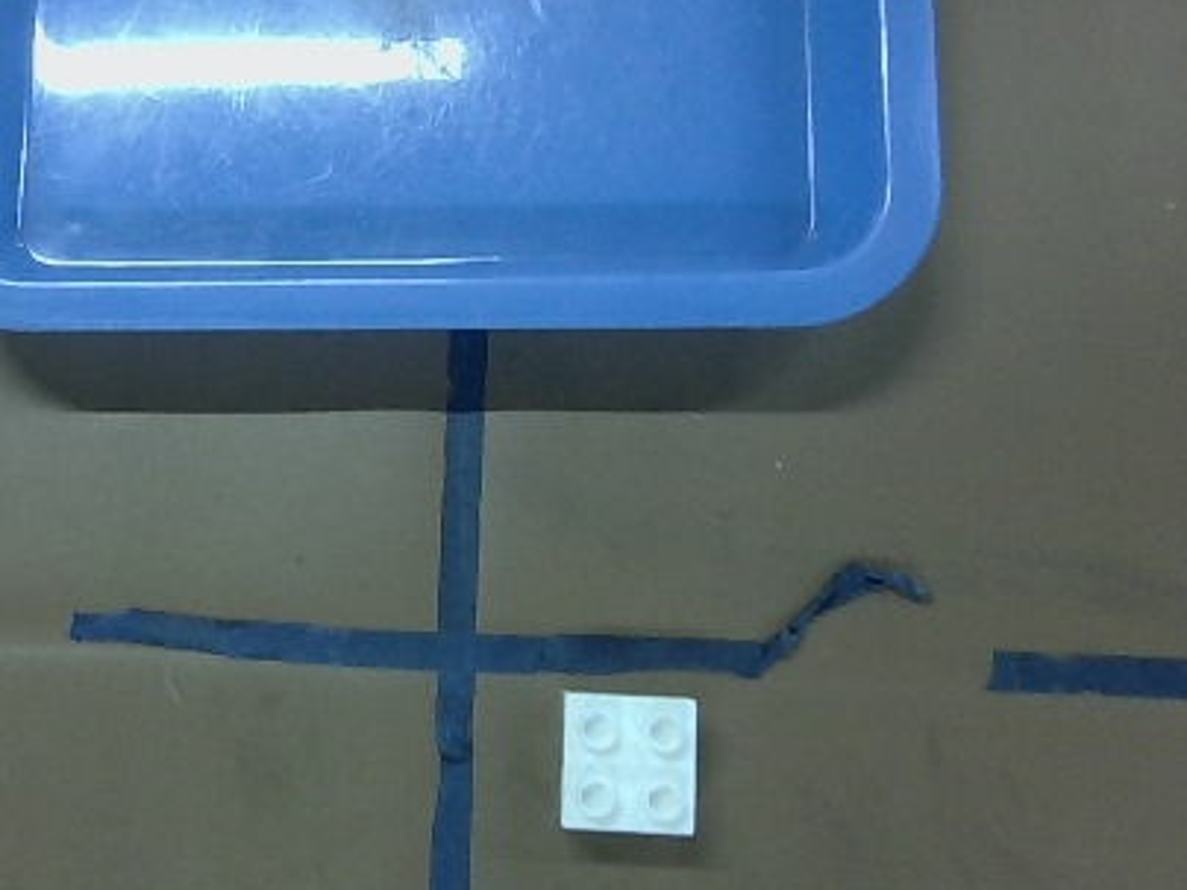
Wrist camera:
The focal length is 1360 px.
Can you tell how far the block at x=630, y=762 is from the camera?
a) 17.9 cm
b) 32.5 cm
b
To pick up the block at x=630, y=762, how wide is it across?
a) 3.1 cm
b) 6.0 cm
a
